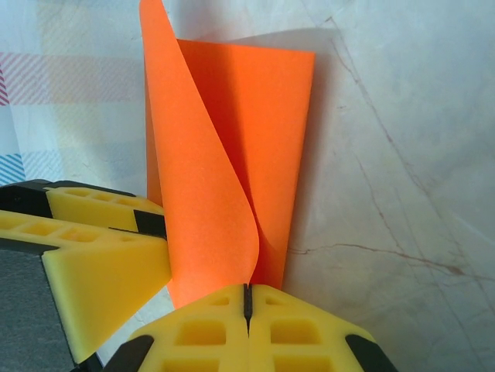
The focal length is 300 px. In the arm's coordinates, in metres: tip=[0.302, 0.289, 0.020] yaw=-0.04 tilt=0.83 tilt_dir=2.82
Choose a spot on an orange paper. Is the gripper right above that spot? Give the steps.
Orange paper: at (227, 108)
Where the gripper would land: (272, 287)
Gap right in the image ~ -0.012 m
Gap up in the image ~ 0.058 m
Image right, in the arm's axes = (cos(yaw), sin(yaw)) = (cos(-0.04), sin(-0.04)) = (0.999, -0.040)
Image up, in the arm's axes = (-sin(yaw), cos(yaw)) = (0.040, 0.999)
Move = gap right * image right + gap up * image up = -0.012 * (0.999, -0.040) + 0.058 * (0.040, 0.999) = (-0.010, 0.058) m
New position = tip + move = (0.302, 0.289) + (-0.010, 0.058) = (0.292, 0.347) m
Distance to move = sqrt((-0.010)**2 + 0.058**2) = 0.059 m
Lined up (within 0.02 m)? 0.059 >= 0.02, so no
